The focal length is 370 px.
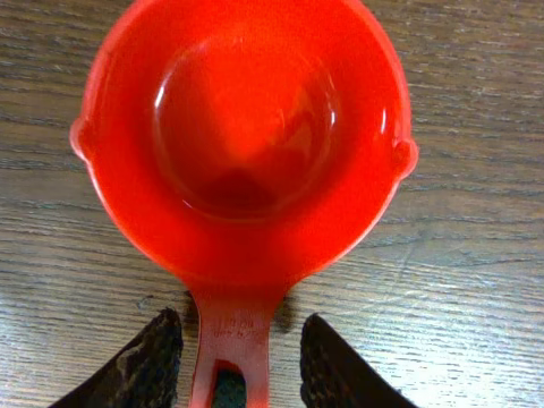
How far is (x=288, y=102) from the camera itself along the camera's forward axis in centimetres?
8.9

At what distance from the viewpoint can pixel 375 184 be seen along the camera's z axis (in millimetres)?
77

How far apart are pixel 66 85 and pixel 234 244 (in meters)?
0.057

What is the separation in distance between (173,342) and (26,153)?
0.198 feet

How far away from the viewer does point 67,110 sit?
8.9 cm

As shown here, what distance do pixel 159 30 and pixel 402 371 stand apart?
0.112 metres

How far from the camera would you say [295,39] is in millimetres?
81

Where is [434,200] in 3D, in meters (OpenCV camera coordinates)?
(0.045, -0.001, 0.105)

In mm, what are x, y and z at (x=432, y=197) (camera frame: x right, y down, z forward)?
(44, -2, 105)

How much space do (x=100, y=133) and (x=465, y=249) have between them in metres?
0.100

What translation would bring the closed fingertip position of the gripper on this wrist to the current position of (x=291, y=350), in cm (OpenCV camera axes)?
(1.3, 0.9, 1.2)

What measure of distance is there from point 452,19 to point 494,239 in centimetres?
6.1

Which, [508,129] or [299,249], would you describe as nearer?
[299,249]

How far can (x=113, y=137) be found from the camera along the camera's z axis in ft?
0.236

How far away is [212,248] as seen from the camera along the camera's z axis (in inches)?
3.32

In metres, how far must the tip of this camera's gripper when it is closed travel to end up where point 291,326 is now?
0.017

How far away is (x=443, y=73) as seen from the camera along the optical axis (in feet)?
0.327

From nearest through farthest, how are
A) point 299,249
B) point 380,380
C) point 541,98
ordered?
point 380,380, point 299,249, point 541,98

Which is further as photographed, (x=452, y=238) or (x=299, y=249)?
(x=452, y=238)

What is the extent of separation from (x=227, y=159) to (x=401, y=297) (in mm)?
64

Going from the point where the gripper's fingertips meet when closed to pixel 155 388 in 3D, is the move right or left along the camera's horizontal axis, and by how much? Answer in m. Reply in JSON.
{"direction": "left", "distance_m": 0.017}

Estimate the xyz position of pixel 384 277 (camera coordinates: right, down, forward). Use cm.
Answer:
(3.2, 2.1, 10.7)

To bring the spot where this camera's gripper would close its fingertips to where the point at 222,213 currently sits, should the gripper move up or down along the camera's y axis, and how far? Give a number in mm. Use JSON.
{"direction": "up", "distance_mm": 31}

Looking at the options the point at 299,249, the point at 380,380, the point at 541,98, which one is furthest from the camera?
the point at 541,98

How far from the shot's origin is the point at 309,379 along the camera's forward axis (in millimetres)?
86

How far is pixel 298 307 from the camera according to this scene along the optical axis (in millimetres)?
105
